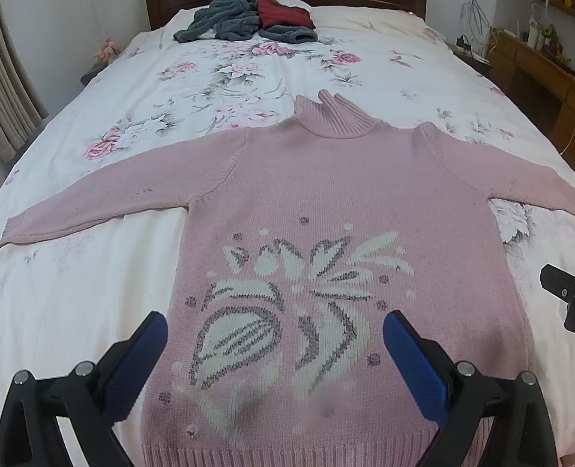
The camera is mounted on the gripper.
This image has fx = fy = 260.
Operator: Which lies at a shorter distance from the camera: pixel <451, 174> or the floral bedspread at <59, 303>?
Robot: Looks like the floral bedspread at <59, 303>.
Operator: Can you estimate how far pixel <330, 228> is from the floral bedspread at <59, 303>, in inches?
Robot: Roughly 14.6in in a straight line.
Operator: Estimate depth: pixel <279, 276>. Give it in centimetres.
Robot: Maybe 27.6cm.
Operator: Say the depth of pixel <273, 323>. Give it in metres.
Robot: 0.242m, roughly.
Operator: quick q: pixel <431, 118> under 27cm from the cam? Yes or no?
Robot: No.
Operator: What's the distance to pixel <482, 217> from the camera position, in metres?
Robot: Estimated at 0.302m.
